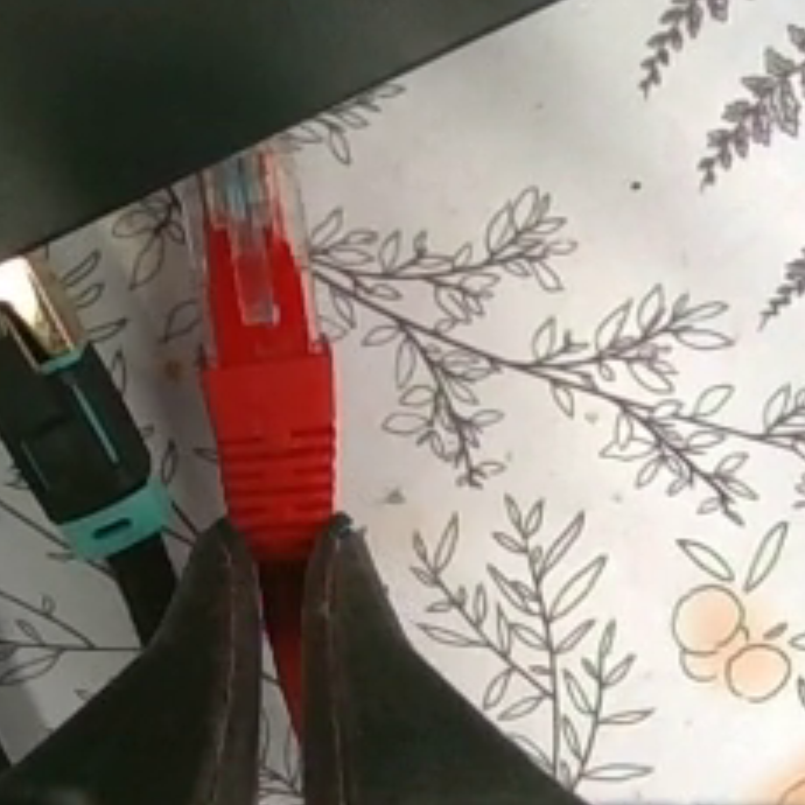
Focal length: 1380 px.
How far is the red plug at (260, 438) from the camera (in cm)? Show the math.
Physical size ≈ 1.1 cm
Endpoints: (218, 444), (332, 430)
Apparent size = √((332 - 218)² + (444 - 430)²) = 115 px
Depth = focal length × physical size / apparent size = 1380 × 1.1 / 115 = 13.2 cm
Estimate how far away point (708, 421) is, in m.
0.161
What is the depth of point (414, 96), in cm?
14.7
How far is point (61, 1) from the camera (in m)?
0.116
